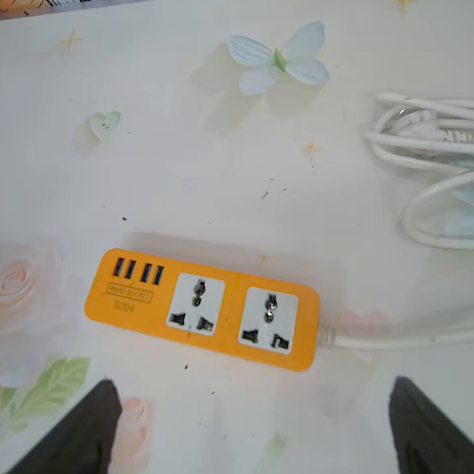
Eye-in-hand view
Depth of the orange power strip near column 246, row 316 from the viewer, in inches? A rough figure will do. Close to 9 in.
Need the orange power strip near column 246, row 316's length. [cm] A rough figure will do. 16 cm or so.
